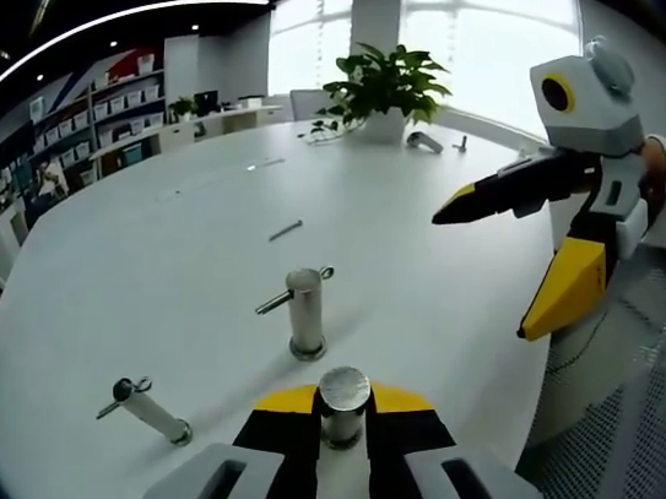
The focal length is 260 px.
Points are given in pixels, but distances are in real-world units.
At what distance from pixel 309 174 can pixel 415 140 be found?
48.5cm

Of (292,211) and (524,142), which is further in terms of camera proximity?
(524,142)

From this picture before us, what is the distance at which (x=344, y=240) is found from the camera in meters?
0.292

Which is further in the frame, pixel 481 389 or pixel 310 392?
pixel 481 389

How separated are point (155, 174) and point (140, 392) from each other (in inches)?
26.17

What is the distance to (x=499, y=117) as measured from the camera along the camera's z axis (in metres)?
1.715

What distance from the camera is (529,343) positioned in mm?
172

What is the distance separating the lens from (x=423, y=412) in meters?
0.074

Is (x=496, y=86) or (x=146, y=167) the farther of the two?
(x=496, y=86)

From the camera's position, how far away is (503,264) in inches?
10.57

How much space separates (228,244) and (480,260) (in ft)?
0.958

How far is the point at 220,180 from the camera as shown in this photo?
0.463m

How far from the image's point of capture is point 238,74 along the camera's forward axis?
387.0cm

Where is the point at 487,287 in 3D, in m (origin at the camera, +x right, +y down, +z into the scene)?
(0.160, 0.036, 0.233)

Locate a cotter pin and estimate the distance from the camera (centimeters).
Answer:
(151, 407), 8.5 centimeters

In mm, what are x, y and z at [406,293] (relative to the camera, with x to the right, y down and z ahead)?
(66, 39, 225)

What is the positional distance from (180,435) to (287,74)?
4194mm

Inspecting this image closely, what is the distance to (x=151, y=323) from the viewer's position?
181 millimetres

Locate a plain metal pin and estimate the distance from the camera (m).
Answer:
[345,402], 0.084 m
